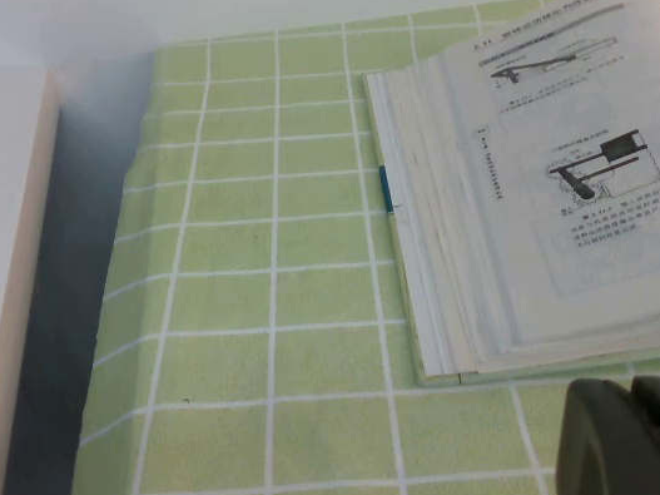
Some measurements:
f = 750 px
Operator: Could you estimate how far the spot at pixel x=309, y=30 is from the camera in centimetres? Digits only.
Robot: 59.1
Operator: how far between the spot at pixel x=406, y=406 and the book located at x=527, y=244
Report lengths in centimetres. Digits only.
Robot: 10.8
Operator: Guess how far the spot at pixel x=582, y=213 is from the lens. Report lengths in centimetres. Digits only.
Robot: 37.0
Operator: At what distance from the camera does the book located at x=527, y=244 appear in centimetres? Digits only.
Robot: 37.6
